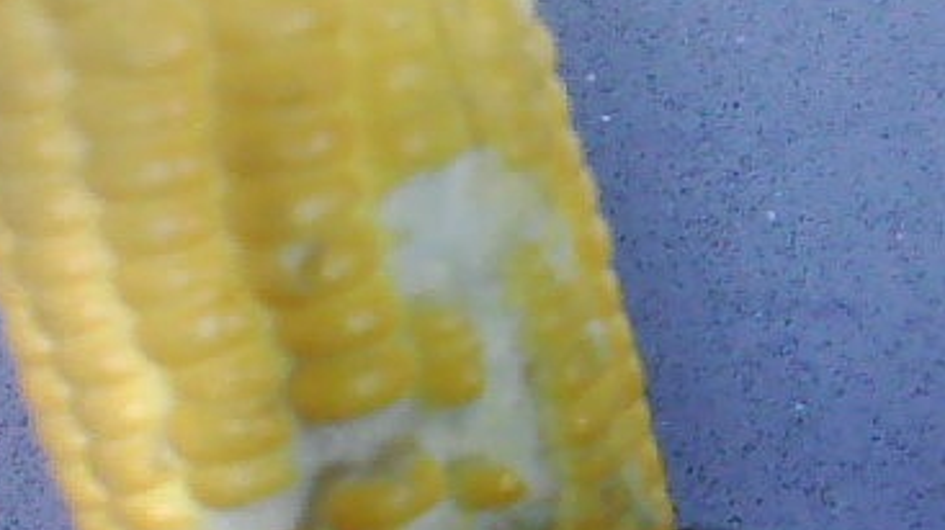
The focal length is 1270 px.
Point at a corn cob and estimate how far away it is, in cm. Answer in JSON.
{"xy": [281, 204], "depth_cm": 8.3}
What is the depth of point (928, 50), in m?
0.533
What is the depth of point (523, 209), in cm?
9.0
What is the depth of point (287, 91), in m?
0.082
